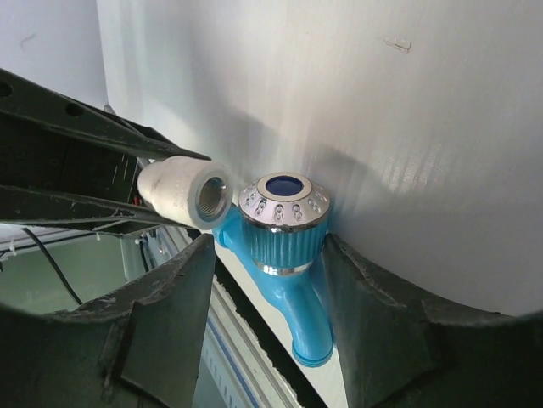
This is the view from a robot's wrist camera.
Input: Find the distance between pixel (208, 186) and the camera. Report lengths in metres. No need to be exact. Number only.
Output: 0.19
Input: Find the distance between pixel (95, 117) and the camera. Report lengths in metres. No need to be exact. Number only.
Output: 0.19
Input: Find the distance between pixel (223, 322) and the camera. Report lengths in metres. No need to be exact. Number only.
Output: 0.29
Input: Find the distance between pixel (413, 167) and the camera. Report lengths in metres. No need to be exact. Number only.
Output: 0.11
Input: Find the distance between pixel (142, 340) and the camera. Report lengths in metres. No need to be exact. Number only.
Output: 0.06
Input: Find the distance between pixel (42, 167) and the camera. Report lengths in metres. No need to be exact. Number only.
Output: 0.20
